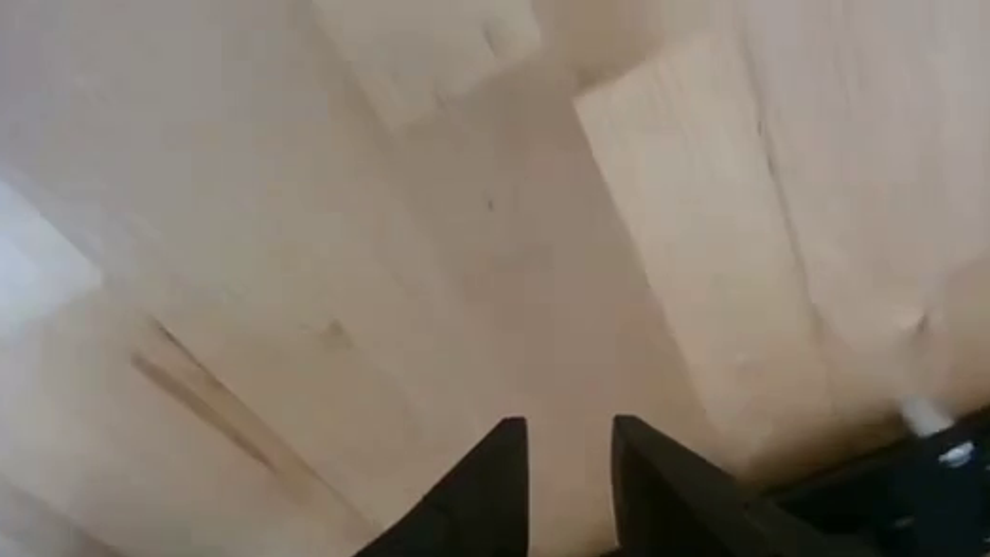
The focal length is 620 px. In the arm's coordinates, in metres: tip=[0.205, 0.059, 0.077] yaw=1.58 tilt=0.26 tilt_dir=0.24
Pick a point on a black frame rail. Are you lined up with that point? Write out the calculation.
Black frame rail: pixel (979, 455)
Going straight down, the gripper lands at: (541, 229)
Offset right in the picture ~ 0.185 m
Offset up in the picture ~ -0.106 m
Picture right, in the arm's axes = (cos(yaw), sin(yaw)) = (cos(1.58), sin(1.58)) = (-0.009, 1.000)
Picture up, in the arm's axes = (-sin(yaw), cos(yaw)) = (-1.000, -0.009)
Move = offset right * picture right + offset up * picture up = 0.185 * (-0.009, 1.000) + (-0.106) * (-1.000, -0.009) = (0.104, 0.186) m
New position = tip + move = (0.205, 0.059) + (0.104, 0.186) = (0.309, 0.245) m
Distance to move = sqrt(0.104**2 + 0.186**2) = 0.213 m
Lined up (within 0.02 m)? 0.213 >= 0.02, so no
